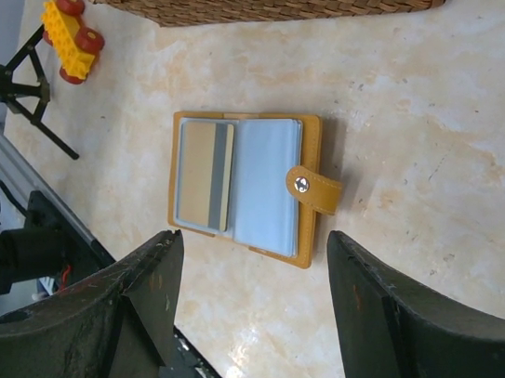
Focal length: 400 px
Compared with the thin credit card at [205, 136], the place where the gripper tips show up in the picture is lower.
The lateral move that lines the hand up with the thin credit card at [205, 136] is 4.2cm left.
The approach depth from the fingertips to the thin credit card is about 16.3cm.
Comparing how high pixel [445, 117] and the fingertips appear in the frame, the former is higher.
